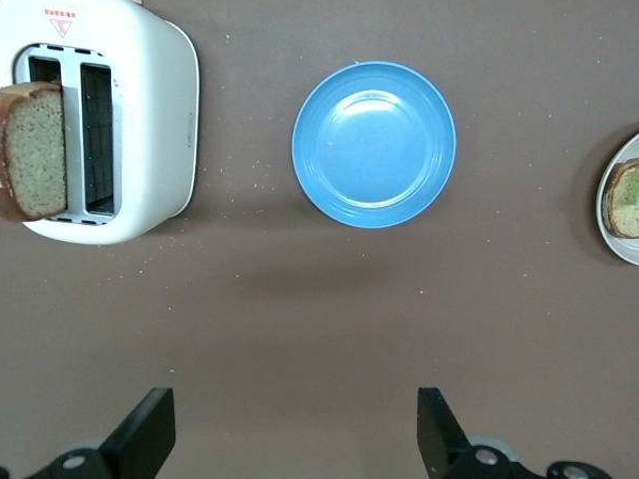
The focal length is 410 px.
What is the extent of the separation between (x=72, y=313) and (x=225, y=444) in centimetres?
30.4

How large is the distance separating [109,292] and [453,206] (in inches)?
19.07

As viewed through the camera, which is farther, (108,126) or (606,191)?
(606,191)

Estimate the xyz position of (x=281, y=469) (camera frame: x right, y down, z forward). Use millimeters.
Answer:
(-62, 372, 662)

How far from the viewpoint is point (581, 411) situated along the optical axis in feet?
2.097

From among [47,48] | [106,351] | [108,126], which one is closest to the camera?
[47,48]

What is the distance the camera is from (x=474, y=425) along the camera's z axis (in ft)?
2.110

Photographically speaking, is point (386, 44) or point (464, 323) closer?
point (386, 44)

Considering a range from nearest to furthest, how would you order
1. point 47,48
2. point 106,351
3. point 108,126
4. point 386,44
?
point 47,48 → point 108,126 → point 386,44 → point 106,351

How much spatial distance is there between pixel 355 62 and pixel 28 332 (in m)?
0.580

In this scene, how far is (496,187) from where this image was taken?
1.769 feet

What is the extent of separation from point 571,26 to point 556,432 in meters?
0.592

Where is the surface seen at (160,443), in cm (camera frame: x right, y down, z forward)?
(-5.4, 6.9, 13.9)

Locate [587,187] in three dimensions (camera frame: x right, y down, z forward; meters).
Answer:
(0.356, -0.069, 0.542)

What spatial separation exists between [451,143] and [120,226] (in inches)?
14.87

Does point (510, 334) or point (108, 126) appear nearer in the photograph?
point (108, 126)

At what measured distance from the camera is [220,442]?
25.38 inches

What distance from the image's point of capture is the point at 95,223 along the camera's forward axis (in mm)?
385

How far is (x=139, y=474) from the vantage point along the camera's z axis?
12.2 cm

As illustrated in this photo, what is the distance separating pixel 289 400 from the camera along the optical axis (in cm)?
62.5

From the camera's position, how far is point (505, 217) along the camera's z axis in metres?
0.551

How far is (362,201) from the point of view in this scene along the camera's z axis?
1.744 ft

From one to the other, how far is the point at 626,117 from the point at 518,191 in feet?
0.519
